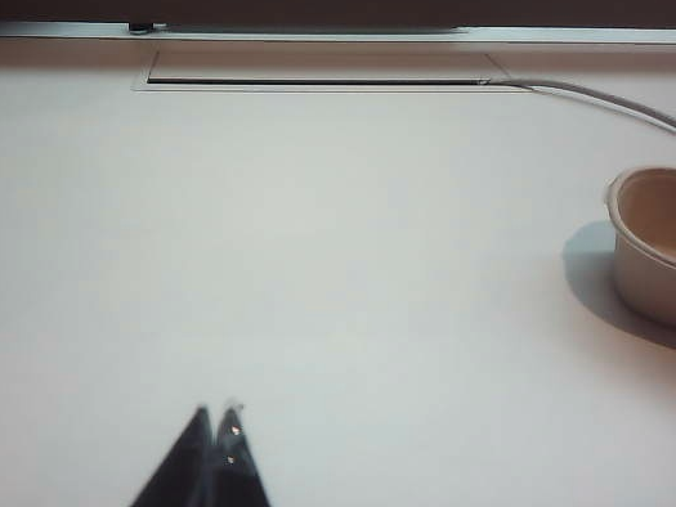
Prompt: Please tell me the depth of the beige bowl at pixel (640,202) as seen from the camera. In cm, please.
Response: 35.2

